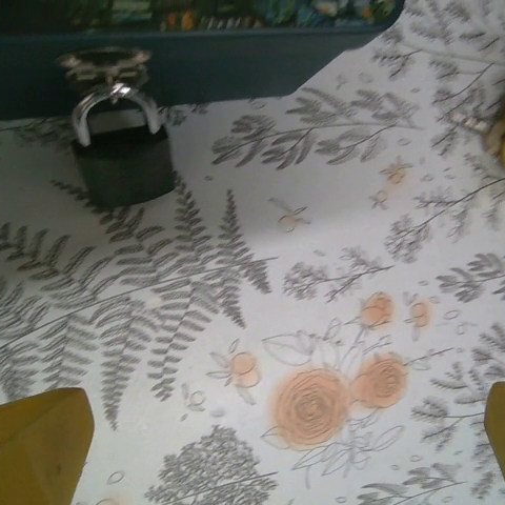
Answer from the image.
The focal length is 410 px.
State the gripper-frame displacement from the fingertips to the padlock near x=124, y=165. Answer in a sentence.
The hand-frame displacement from the fingertips to the padlock near x=124, y=165 is 2.2 inches left, 1.5 inches up and 2.8 inches forward.

